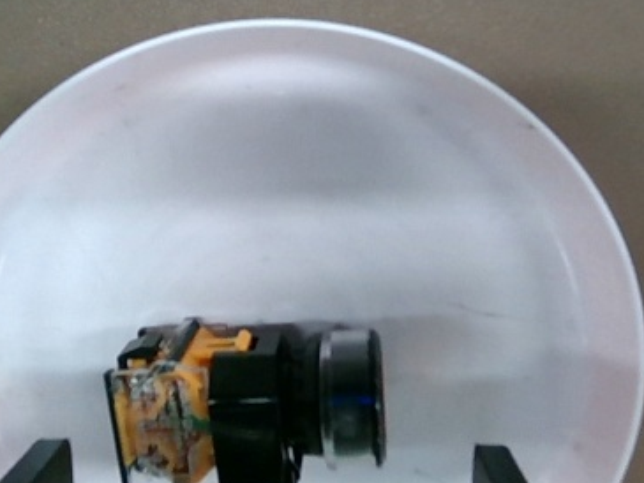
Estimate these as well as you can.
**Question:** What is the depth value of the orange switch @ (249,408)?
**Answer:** approximately 16.2 centimeters

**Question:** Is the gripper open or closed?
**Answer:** It is open.

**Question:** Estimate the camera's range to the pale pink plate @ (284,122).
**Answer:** approximately 17.3 centimeters

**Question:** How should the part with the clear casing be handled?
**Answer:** Grip gently, without crushing the casing.

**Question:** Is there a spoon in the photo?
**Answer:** No, there is no spoon in the photo.

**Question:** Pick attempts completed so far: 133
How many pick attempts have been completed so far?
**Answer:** So far, 133 pick attempts have been completed.

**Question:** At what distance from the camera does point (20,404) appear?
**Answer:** approximately 19.1 centimeters

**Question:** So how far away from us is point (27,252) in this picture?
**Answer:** approximately 17.9 centimeters

